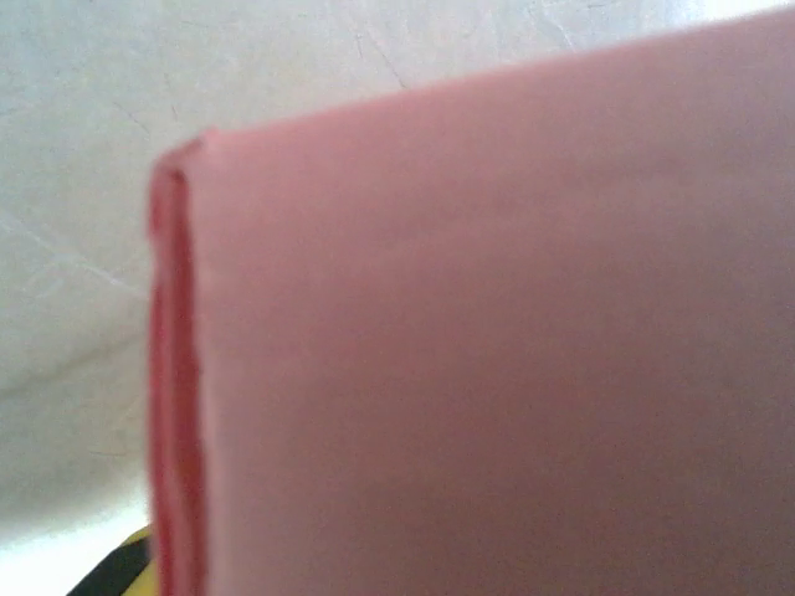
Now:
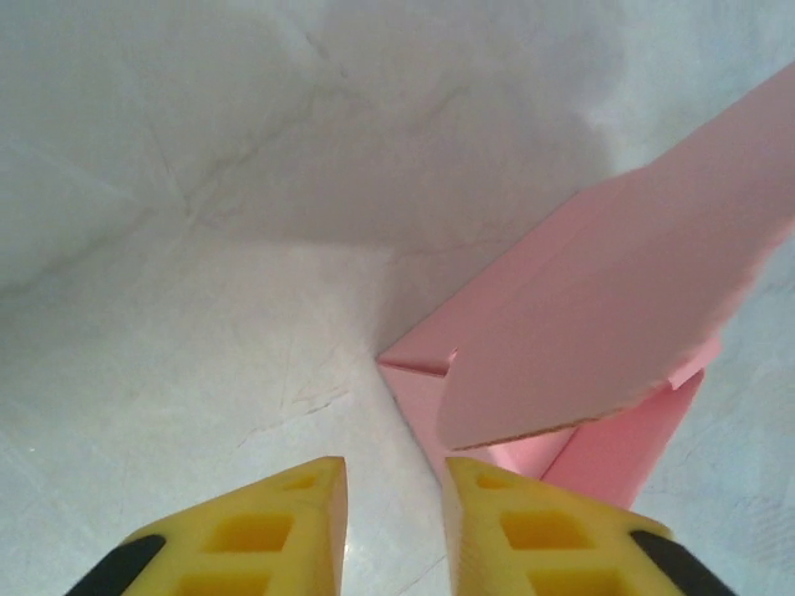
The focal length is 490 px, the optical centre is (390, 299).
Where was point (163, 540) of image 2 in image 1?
on the gripper
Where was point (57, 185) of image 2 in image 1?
[43, 276]
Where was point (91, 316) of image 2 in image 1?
[57, 453]
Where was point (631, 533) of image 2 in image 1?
on the gripper
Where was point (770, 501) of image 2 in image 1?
out of view
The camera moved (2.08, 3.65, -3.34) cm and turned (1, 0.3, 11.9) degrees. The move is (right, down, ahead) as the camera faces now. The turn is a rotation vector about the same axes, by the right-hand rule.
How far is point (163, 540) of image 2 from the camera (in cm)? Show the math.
Match in image 1: it moves with the camera, so can't triangulate
Depth ~ 6.2 cm
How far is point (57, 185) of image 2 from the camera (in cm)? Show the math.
Match in image 1: (43, 276)
Lens distortion: small
With the camera's turn undone = (43, 276) rotated by (-1, -0.3, -11.9) degrees = (43, 357)
Parallax in y = 357 - 185 = 172 px
Pixels from centre = 357 - 299 = 58 px
Depth = (focal length * move down - pixels from centre * move ahead) / parallax = (490 * 3.65 - 58 * (-3.34)) / 172 = (1788.5 - (-193.72)) / 172 = 1982.22 / 172 = 11.5 cm
